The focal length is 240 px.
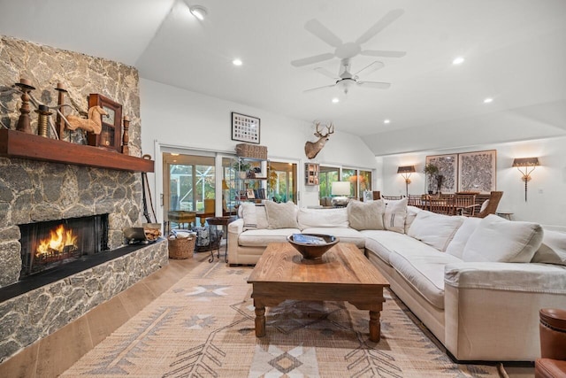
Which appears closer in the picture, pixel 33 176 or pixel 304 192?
pixel 33 176

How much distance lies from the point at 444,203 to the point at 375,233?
2163mm

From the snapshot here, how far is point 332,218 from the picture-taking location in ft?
13.0

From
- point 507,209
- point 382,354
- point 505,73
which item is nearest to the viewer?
point 382,354

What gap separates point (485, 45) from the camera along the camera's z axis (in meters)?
2.88

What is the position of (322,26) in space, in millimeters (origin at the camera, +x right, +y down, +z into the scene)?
(399, -1649, 2479)

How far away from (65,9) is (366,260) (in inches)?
135

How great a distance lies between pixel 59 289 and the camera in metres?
2.02

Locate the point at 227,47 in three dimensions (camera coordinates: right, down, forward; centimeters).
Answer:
(-66, -170, 293)

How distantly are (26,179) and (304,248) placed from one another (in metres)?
2.46

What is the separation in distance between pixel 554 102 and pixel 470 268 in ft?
16.6

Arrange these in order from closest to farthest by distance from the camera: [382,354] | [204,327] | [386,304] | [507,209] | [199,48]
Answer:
[382,354], [204,327], [386,304], [199,48], [507,209]

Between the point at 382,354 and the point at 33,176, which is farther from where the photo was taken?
the point at 33,176

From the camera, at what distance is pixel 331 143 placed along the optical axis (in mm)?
6832

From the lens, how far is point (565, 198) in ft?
17.0

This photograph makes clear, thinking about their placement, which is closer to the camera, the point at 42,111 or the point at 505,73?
the point at 42,111

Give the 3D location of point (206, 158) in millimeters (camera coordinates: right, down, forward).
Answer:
(-1464, -575, 4680)

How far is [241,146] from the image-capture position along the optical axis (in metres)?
4.68

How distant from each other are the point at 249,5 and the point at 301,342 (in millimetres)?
2857

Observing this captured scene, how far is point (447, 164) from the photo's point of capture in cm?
707

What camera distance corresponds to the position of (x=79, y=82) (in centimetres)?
270

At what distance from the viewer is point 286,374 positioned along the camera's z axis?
146cm

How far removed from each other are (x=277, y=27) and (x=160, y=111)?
2.44 m
